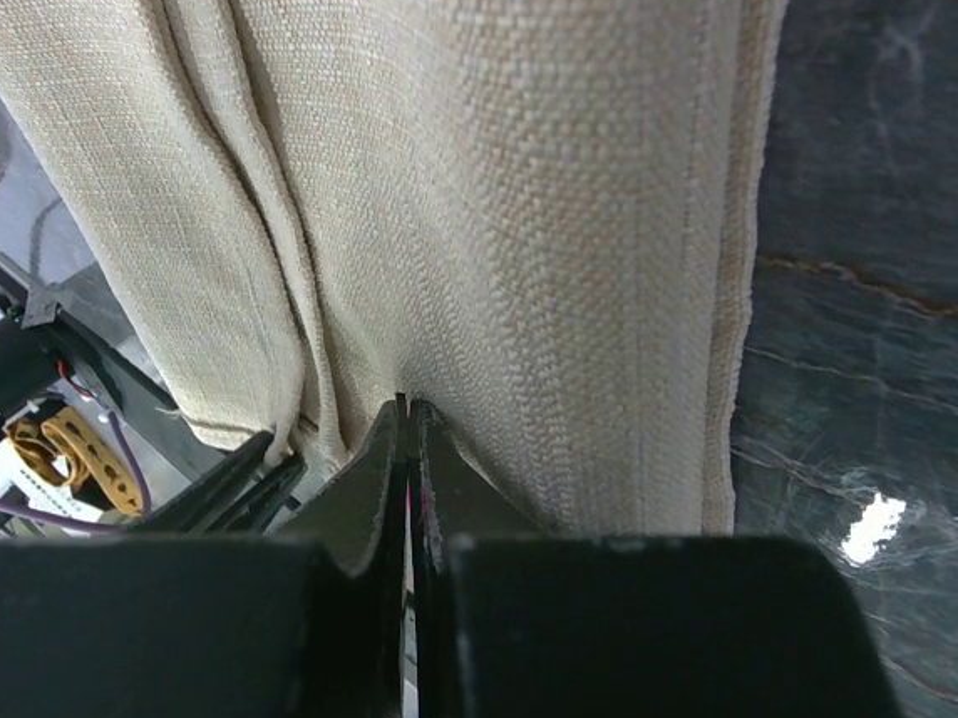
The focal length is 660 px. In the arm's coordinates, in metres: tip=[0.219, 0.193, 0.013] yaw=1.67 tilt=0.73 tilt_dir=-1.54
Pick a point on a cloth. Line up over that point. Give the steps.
Cloth: at (364, 161)
Spot straight below the gripper: (410, 417)
Offset right in the picture: about -0.009 m
Offset up in the picture: about 0.063 m
Picture right, in the arm's axes = (cos(yaw), sin(yaw)) = (cos(1.67), sin(1.67)) = (-0.099, 0.995)
Picture up, in the arm's axes = (-sin(yaw), cos(yaw)) = (-0.995, -0.099)
Move = offset right * picture right + offset up * picture up = -0.009 * (-0.099, 0.995) + 0.063 * (-0.995, -0.099) = (-0.062, -0.015) m
Target = tip + move = (0.219, 0.193) + (-0.062, -0.015) = (0.157, 0.178) m
Length of the move = sqrt((-0.062)^2 + (-0.015)^2) = 0.064 m
Lined up before the move (within 0.02 m)? 0.064 >= 0.02, so no
